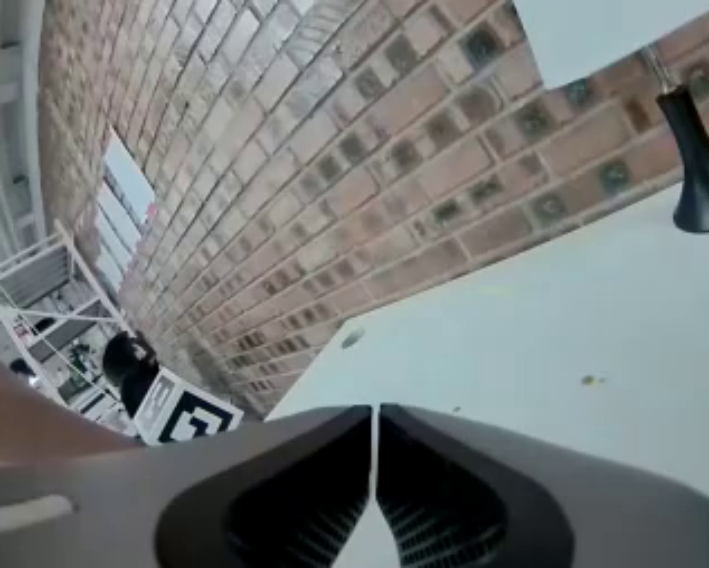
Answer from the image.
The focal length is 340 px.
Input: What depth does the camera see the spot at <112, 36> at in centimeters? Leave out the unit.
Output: 70.1
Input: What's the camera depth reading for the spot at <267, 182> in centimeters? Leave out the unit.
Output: 68.9
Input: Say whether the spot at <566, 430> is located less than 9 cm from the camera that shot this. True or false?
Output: false
